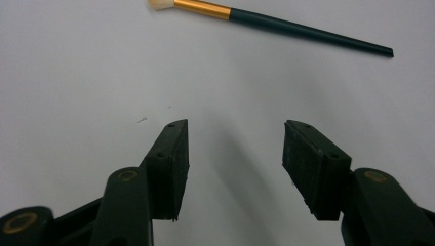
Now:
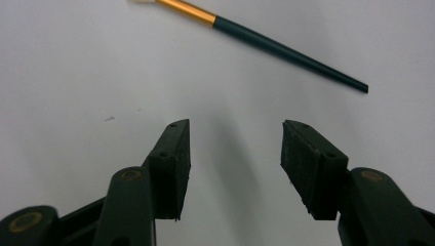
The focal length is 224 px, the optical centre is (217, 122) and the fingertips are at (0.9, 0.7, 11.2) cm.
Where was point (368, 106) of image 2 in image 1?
[395, 72]
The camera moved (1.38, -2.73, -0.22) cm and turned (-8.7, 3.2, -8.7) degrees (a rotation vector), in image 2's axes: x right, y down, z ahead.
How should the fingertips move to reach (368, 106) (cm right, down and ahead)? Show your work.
Same point in image 1: (395, 72)
Lens distortion: small
Corrected for the turn = (395, 72) rotated by (8.7, -3.2, 8.7) degrees = (389, 65)
Disparity in y = 65 - 106 = -41 px
Pixels from centre = 65 - 122 = -57 px
Depth = (focal length × move down - pixels from centre × move ahead) / disparity = (224 × (-2.73) - (-57) × (-0.22)) / (-41) = (-611.52 - 12.54) / (-41) = -624.06 / (-41) = 15.2 cm
Right of the camera ≈ 10.4 cm
Down from the camera ≈ -1.1 cm
From the fingertips = (right, down, depth) - fingertips = (10.4, -1.1, 15.2) - (0.9, 0.7, 11.2) = (9.5, -1.8, 4.0) cm
Between the fingers? no
